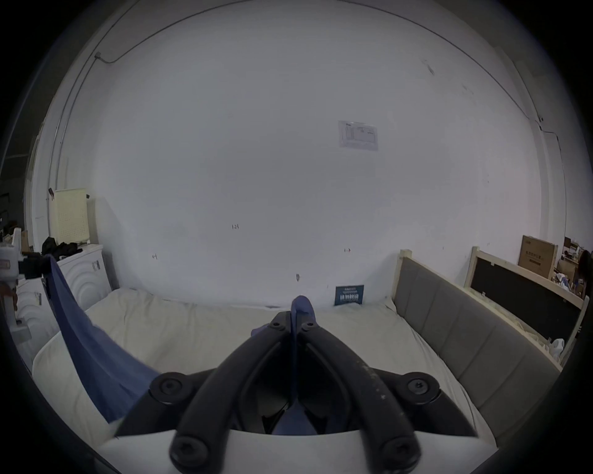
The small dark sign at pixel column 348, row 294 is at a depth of 38.5in.
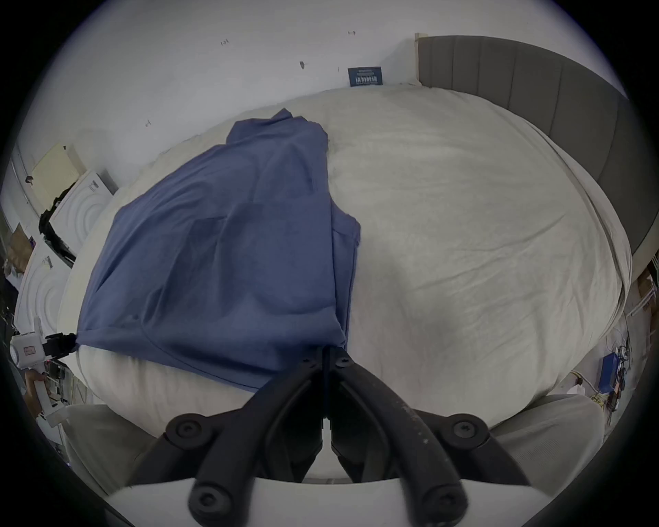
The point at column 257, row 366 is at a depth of 4.9in.
